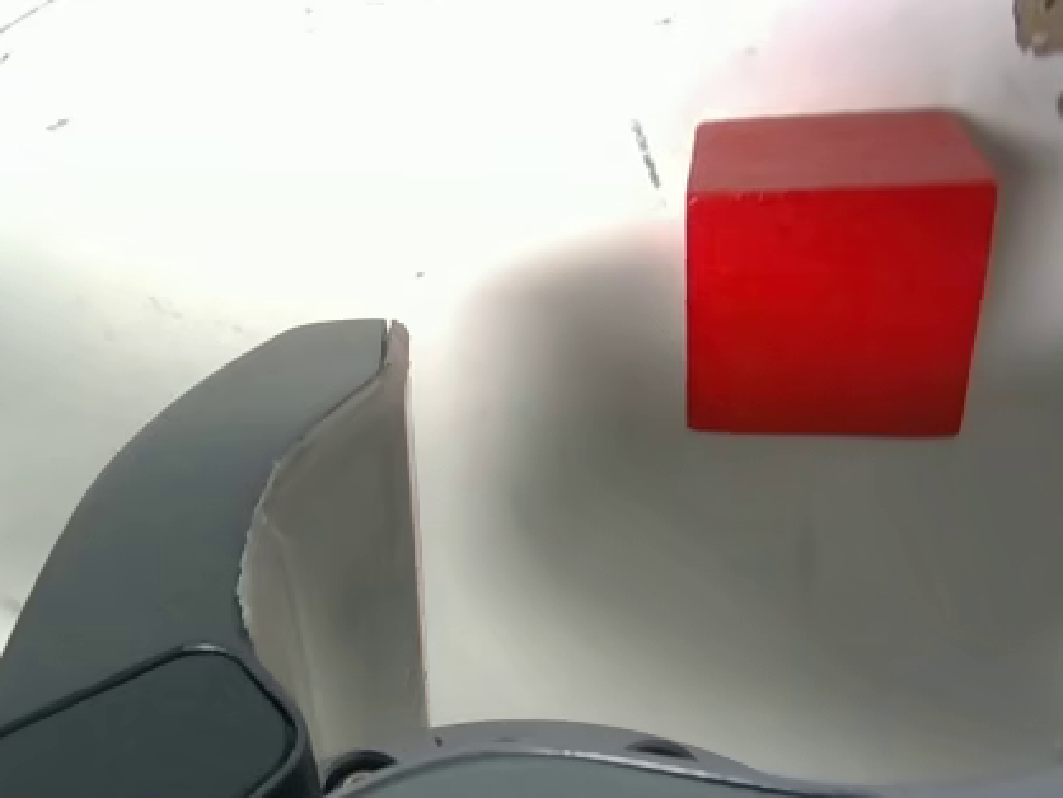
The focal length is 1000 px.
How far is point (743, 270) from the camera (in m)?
0.145
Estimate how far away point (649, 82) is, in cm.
17.4
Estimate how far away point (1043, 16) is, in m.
0.152
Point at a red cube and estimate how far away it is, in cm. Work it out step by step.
Position in the image: (837, 270)
Endpoints: (687, 273), (987, 273)
Size in the image = 987 − 687 = 300 px
Physical size ≈ 4.0 cm
Depth = focal length × physical size / size in the image = 1000 × 4.0 / 300 = 13.3 cm
